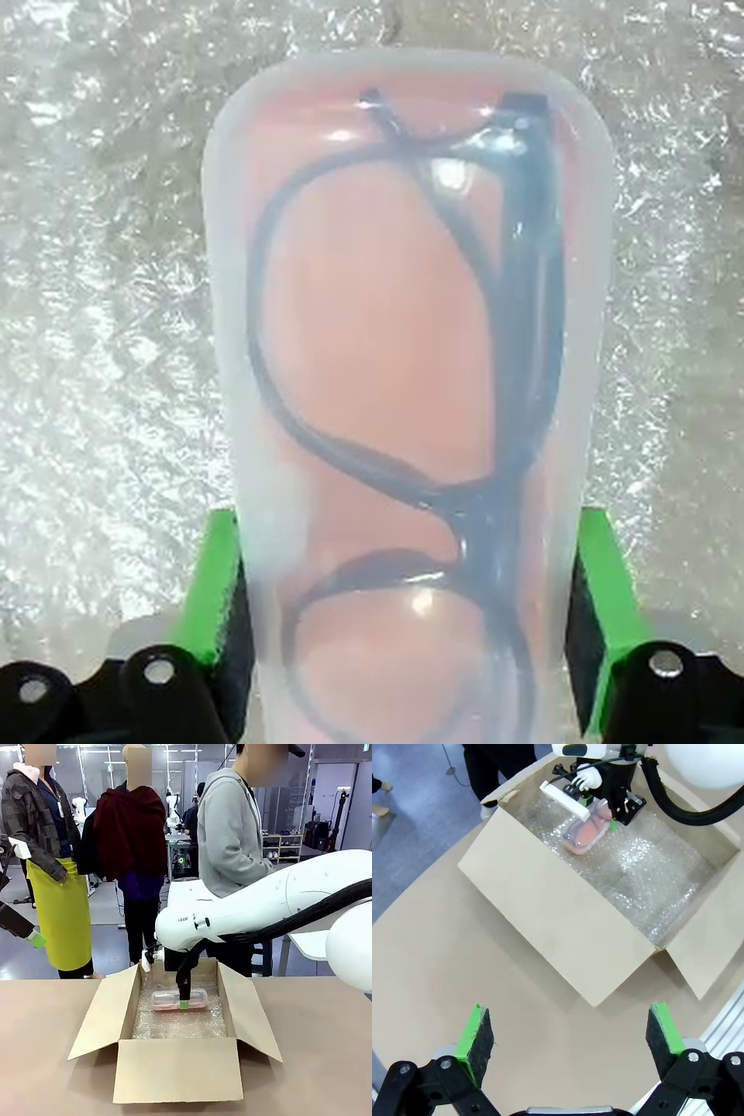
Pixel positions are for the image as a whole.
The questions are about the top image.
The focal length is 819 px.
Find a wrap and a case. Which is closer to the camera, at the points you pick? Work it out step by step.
Wrap: at (18, 240), depth ≈ 14.7 cm
Case: at (405, 444), depth ≈ 12.6 cm
Depths: 12.6 < 14.7
Answer: case
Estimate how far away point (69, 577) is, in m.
0.178
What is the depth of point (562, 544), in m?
0.133
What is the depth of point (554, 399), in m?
0.128
